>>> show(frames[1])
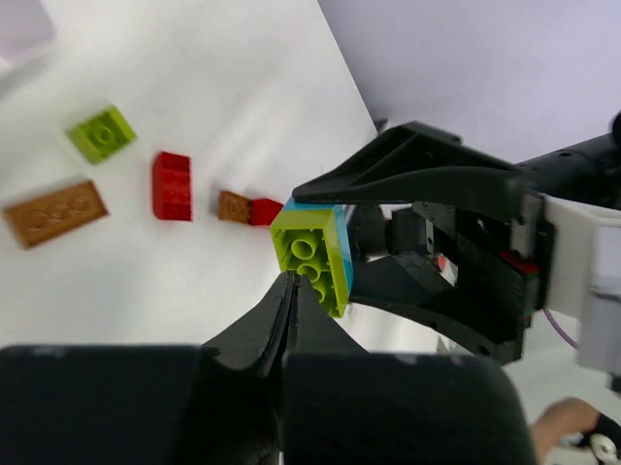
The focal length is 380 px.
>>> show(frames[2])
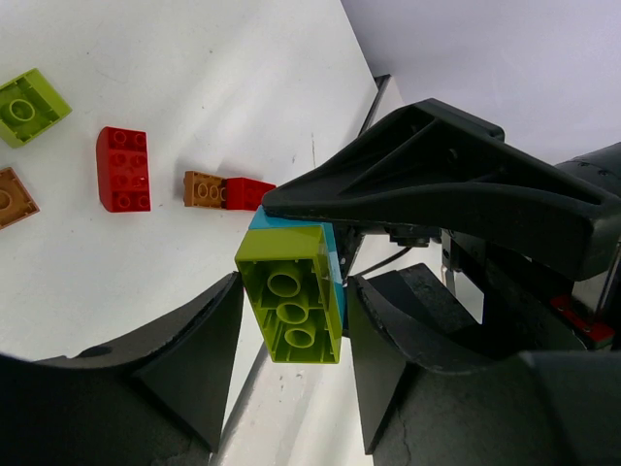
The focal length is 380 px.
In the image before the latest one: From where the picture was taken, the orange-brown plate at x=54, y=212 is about 27.7 centimeters away.
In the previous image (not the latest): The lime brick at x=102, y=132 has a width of 4.4 centimeters.
